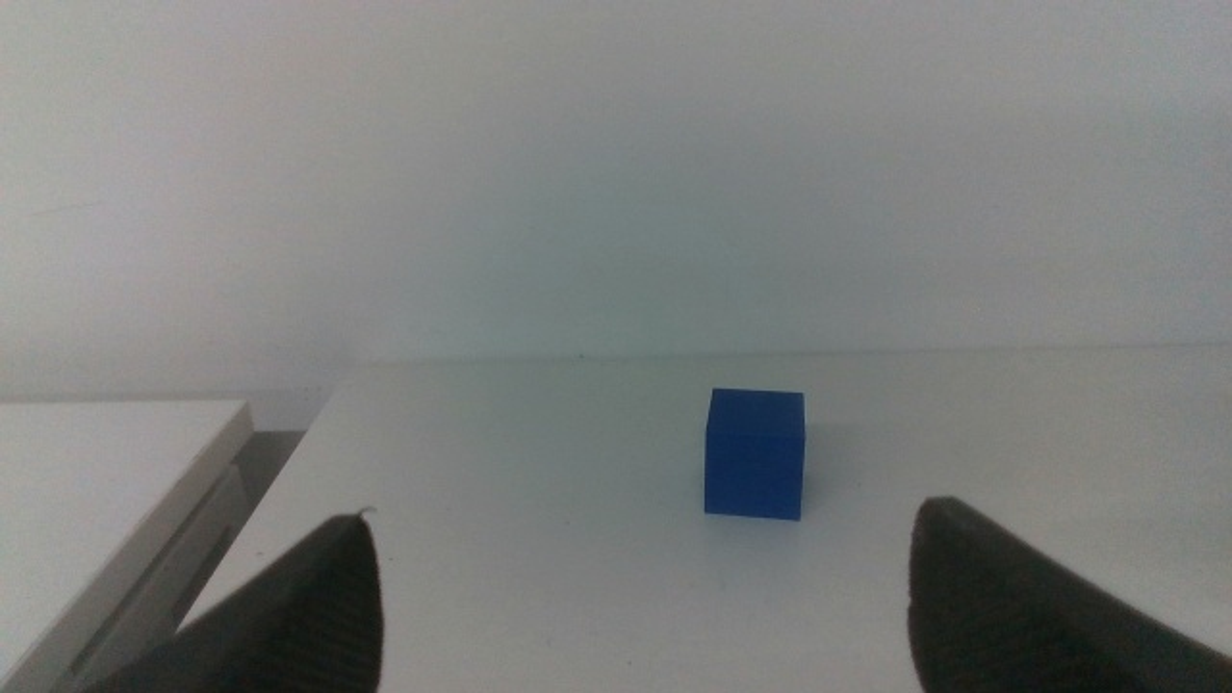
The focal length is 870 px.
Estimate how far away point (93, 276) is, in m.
0.627
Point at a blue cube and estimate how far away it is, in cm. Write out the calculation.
Location: (755, 426)
Opposite edges: (751, 515), (757, 392)
Span in the image = sqrt((757 - 751)^2 + (515 - 392)^2) = 123 px
Actual span ≈ 6.6 cm
Distance = focal length * actual span / span in the image = 870 * 6.6 / 123 = 46.7 cm
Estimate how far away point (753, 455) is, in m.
0.449
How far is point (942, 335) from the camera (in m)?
0.631
